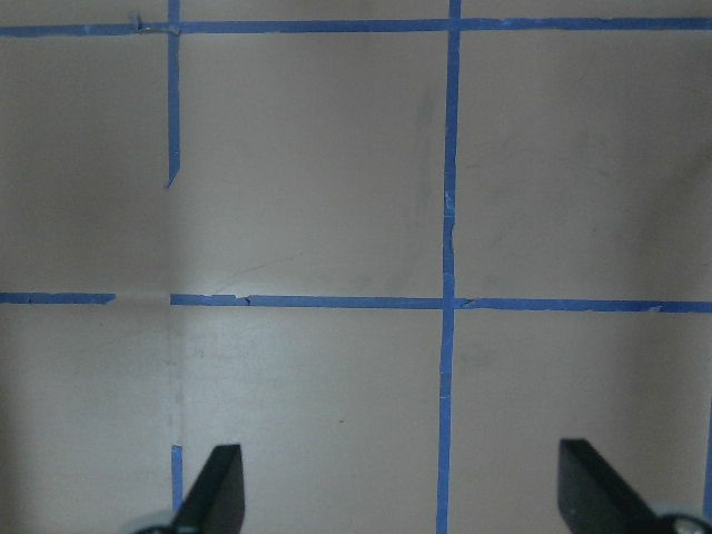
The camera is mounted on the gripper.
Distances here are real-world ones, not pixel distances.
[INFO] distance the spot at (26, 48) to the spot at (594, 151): 20.0 in
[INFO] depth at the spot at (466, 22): 17.2 in
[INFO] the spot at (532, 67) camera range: 17.2 in
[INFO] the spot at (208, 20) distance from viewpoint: 17.6 in
